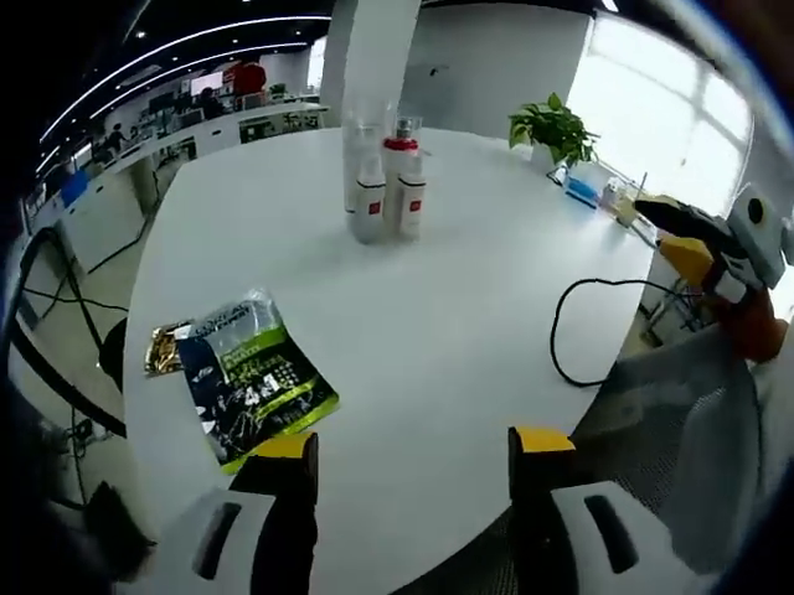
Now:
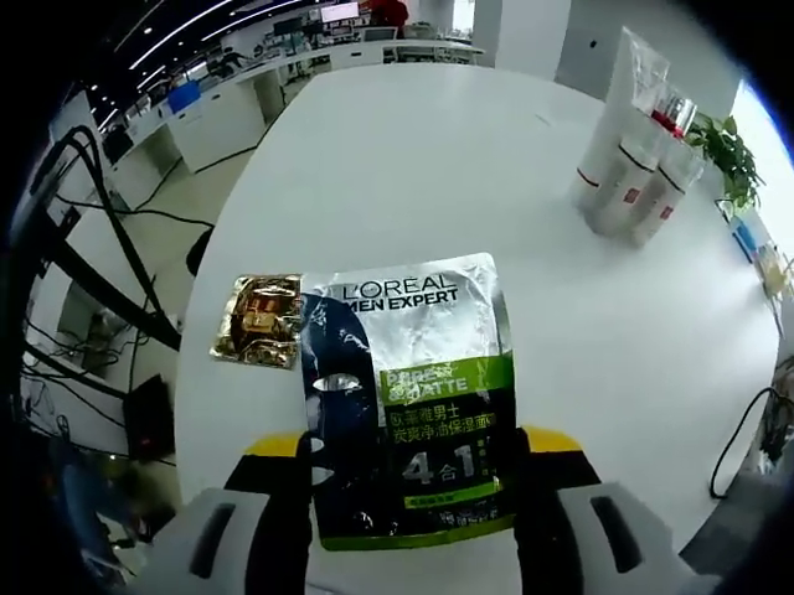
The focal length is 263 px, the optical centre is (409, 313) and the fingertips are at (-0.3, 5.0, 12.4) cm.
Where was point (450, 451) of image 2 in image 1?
[262, 380]
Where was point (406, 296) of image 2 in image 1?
[224, 321]
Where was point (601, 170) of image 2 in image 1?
[354, 200]
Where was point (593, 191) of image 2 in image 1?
[353, 216]
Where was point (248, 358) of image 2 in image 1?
[163, 370]
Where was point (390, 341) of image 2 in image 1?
[221, 343]
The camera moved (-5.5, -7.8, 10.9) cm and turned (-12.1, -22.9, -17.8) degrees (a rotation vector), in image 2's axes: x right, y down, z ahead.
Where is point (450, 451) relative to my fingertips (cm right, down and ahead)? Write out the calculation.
Same point in image 1: (262, 380)
Lens distortion: noticeable, but triangulation still works here
With the camera's turn undone = (262, 380) rotated by (12.1, 22.9, 17.8) degrees = (377, 292)
Shift in y = 292 - 451 = -159 px
Pixels from centre = 292 - 313 = -21 px
Depth = (focal length * move down - pixels from centre * move ahead) / shift = (263 * (-7.8) - (-21) * 10.9) / (-159) = (-2051.4 - (-228.9)) / (-159) = -1822.5 / (-159) = 11.5 cm
Right of the camera: about 2.0 cm
Down from the camera: about 6.8 cm
Offset = (right, down, depth) - fingertips = (2.0, 6.8, 11.5) - (-0.3, 5.0, 12.4) = (2.3, 1.8, -0.9) cm
Between the fingers? maybe
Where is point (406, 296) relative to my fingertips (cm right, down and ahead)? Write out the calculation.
Same point in image 1: (224, 321)
Lens distortion: too large to triangulate
Depth: about 14.5 cm
Right of the camera = (x - centre x) * depth / focal length = (406 - 409) * 14.5 / 263 = -0.2 cm
Down from the camera = (y - centre y) * depth / focal length = (296 - 313) * 14.5 / 263 = -0.9 cm
Offset = (right, down, depth) - fingertips = (-0.2, -0.9, 14.5) - (-0.3, 5.0, 12.4) = (0.1, -5.9, 2.1) cm
Between the fingers? no
